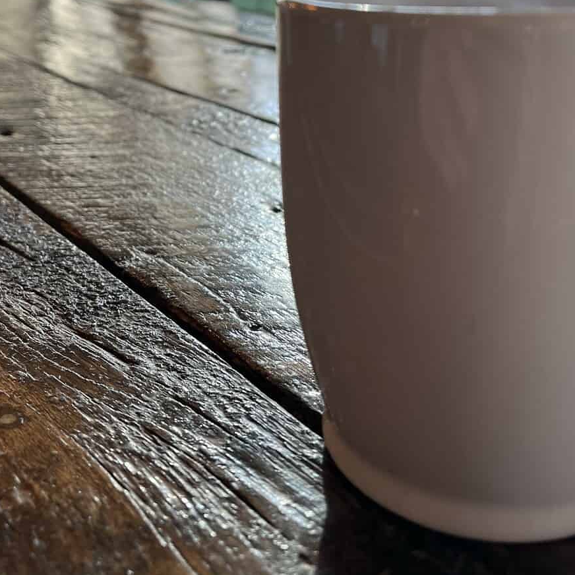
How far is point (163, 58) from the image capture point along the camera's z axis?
0.75 meters

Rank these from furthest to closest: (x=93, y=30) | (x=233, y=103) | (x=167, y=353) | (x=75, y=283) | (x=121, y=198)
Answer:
(x=93, y=30) → (x=233, y=103) → (x=121, y=198) → (x=75, y=283) → (x=167, y=353)

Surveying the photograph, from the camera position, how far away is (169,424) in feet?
0.73

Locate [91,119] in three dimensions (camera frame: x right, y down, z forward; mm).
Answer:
(-121, -104, 555)

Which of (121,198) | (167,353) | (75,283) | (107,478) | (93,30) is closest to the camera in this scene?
(107,478)

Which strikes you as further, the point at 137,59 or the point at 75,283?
the point at 137,59

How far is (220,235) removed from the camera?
35 cm

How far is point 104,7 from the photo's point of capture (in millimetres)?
1098

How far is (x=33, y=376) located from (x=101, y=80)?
1.53ft

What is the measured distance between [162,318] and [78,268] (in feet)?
0.19

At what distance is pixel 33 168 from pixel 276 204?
0.14 metres

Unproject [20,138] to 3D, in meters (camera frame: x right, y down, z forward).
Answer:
(-0.15, -0.09, 0.51)

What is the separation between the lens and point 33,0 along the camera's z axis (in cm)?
121

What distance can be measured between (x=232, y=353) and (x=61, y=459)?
0.22 ft

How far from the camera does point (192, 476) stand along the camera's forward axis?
0.20 metres

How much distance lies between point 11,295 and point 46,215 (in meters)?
0.09

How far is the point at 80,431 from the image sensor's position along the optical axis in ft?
0.72

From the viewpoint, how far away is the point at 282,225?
0.36 meters

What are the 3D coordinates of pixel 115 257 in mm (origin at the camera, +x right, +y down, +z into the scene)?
(-64, -11, 332)

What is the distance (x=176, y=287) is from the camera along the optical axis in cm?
30

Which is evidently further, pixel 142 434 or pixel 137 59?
pixel 137 59

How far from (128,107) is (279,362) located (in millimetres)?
370
